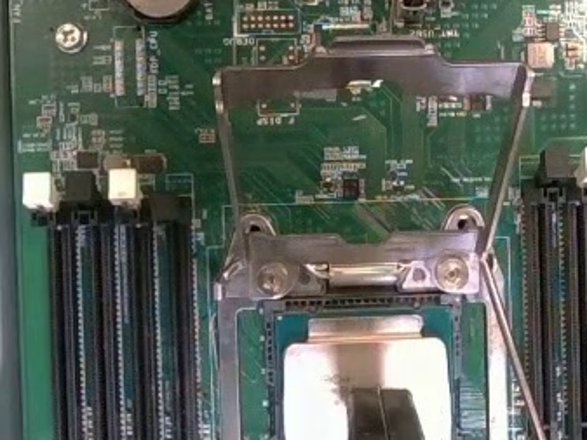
Estimate the real-world distance between the hinged load plate seen at (x=373, y=70) and the cpu seen at (x=326, y=380). In cm, please. Round it. Answer: 8 cm
How far back from the lens is the point at (x=131, y=112) (cm)? Round it. Answer: 18 cm
Looking at this photo, what's the depth of the cpu seen at (x=326, y=380) (cm)? Round it. Answer: 18 cm
For this image, is the camera closer to the point at (x=251, y=216) or not, when compared with the hinged load plate seen at (x=373, y=70)? Answer: no
How much distance lies between the thin lever seen at (x=516, y=359) and the point at (x=502, y=21), point to point (cm)? Round it. Answer: 9 cm
